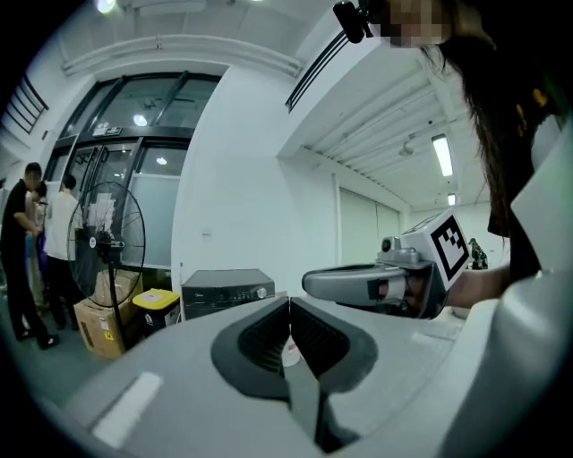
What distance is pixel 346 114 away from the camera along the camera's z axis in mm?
1207

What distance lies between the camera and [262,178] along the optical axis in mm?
1664

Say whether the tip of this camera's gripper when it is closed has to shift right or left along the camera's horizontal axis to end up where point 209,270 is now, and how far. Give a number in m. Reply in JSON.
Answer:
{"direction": "left", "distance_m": 0.720}

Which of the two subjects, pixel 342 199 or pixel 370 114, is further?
pixel 342 199

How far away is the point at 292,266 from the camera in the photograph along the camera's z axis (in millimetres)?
1753

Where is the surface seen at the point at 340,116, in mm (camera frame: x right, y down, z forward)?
(613, -1331, 1263)

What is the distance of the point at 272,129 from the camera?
5.836 ft

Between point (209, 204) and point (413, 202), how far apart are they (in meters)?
5.52

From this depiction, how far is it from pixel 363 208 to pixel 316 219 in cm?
156.1

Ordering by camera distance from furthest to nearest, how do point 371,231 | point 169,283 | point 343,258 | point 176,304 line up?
1. point 371,231
2. point 343,258
3. point 169,283
4. point 176,304

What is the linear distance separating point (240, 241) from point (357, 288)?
150.5 cm

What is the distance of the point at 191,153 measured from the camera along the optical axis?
1.27 meters

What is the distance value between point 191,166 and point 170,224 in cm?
79.0

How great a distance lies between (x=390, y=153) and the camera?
169.7cm

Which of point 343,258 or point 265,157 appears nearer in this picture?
point 265,157

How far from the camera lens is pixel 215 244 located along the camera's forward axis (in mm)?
1360

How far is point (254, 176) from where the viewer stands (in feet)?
5.30

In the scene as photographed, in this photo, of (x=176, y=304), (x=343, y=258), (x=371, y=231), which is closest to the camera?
(x=176, y=304)

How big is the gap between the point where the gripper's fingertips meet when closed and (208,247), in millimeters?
1501

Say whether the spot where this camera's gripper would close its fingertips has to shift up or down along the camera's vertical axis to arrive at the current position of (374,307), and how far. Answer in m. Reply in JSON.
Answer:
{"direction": "down", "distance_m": 0.026}

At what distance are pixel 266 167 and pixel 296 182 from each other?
47.9cm

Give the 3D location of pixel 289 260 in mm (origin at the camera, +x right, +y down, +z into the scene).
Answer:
(14, 413, 1741)

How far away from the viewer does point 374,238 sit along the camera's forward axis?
2970mm

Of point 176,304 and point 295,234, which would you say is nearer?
point 176,304

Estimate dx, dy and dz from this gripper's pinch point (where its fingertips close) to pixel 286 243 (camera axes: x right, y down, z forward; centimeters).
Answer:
(-2.9, 13.5, 163.7)

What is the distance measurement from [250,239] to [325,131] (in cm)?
170.6

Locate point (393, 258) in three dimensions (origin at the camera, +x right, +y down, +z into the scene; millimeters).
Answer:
(121, 34, 132)
